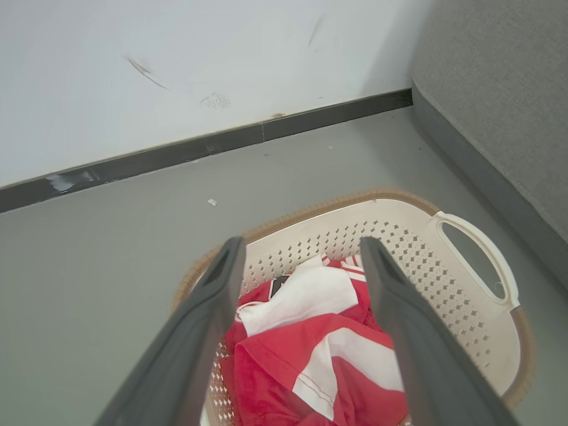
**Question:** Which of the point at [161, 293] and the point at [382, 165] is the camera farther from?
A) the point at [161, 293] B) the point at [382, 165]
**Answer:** B

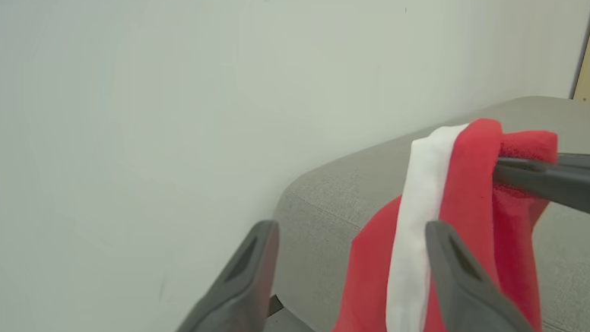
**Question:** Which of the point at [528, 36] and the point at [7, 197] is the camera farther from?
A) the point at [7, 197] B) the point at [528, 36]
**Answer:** B

